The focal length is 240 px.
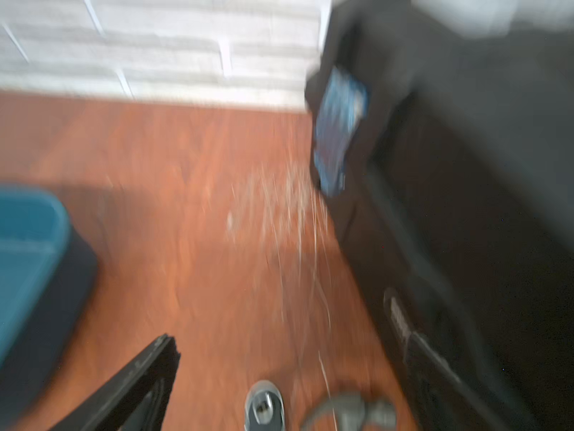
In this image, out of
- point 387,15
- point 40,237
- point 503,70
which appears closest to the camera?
point 503,70

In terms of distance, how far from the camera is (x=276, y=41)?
1.181 feet

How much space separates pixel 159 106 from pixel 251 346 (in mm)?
357

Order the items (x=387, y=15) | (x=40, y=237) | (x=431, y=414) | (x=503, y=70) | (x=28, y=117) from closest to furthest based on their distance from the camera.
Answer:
(x=431, y=414) → (x=503, y=70) → (x=387, y=15) → (x=40, y=237) → (x=28, y=117)

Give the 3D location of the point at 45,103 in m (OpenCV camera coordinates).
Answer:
(-0.369, -0.159, 0.379)

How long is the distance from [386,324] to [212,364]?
0.136m

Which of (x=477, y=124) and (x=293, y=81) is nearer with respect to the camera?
(x=477, y=124)

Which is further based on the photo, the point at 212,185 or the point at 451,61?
the point at 212,185

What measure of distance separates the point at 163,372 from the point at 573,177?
5.86 inches

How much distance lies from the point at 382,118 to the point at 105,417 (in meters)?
0.154

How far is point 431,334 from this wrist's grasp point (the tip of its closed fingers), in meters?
0.070

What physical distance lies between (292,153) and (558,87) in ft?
0.836

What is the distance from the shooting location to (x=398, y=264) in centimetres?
13.5

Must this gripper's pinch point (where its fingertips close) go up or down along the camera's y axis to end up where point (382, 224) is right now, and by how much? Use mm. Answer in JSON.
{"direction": "up", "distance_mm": 45}

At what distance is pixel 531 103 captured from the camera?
0.092m

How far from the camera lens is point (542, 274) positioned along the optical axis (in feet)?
0.241

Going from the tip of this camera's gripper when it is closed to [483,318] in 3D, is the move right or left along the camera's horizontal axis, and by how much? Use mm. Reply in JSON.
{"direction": "right", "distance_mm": 75}

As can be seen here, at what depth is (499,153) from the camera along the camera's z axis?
0.082 metres

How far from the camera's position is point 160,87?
0.419m

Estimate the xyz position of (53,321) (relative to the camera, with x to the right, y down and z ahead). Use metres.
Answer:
(-0.159, 0.068, 0.170)

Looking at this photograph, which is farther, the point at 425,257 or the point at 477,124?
the point at 425,257

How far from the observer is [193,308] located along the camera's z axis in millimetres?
214

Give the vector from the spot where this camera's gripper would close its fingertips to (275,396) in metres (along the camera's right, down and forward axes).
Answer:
(-0.011, 0.063, 0.067)

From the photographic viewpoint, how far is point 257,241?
9.85 inches

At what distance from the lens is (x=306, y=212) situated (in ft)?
0.884

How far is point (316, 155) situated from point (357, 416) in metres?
0.185

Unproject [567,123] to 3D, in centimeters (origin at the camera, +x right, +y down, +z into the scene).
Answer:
(10.3, -3.1, 8.5)
